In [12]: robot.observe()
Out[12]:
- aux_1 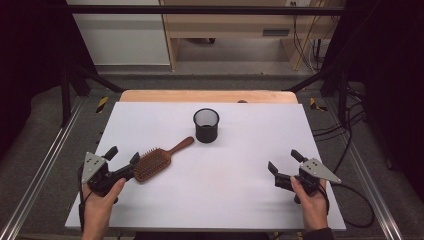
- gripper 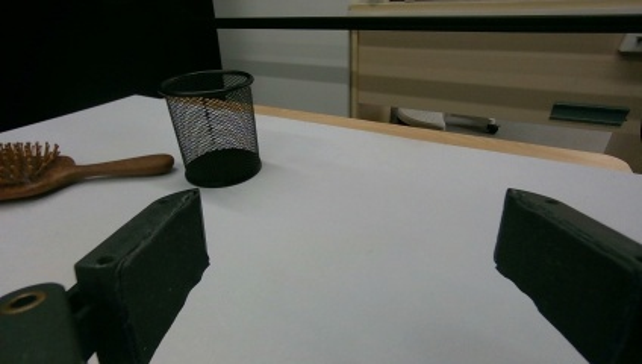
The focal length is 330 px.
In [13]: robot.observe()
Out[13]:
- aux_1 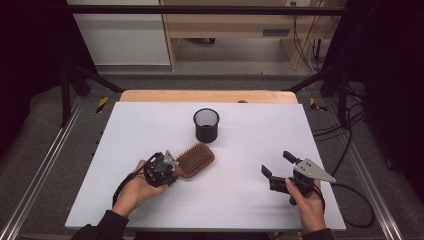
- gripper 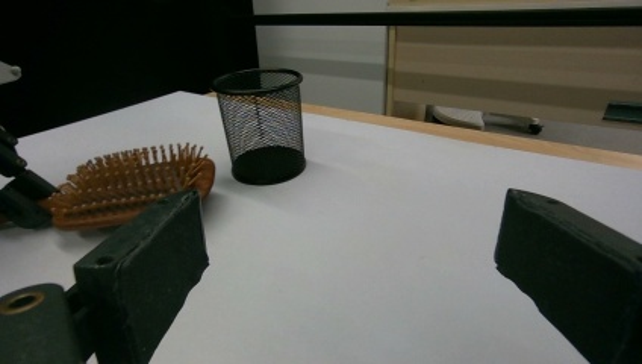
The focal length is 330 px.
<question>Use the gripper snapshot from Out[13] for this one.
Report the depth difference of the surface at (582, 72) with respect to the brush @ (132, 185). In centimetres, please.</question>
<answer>82.5</answer>
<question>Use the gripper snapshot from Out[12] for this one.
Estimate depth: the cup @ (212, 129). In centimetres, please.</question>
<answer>30.4</answer>
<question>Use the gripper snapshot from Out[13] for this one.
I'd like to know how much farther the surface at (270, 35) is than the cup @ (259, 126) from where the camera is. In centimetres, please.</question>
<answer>139.7</answer>
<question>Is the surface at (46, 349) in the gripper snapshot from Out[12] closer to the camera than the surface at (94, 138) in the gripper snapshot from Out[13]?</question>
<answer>yes</answer>
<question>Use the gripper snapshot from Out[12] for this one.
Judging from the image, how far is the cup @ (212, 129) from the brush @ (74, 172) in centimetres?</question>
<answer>16.7</answer>
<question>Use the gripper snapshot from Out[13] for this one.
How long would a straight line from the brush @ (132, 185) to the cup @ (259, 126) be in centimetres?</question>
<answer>12.8</answer>
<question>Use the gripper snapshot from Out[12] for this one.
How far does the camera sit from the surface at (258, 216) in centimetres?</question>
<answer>28.8</answer>
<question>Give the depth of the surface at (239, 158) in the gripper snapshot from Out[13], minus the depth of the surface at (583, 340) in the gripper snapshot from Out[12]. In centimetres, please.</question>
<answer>26.0</answer>
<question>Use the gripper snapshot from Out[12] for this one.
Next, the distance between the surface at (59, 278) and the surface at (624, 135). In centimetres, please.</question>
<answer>163.0</answer>
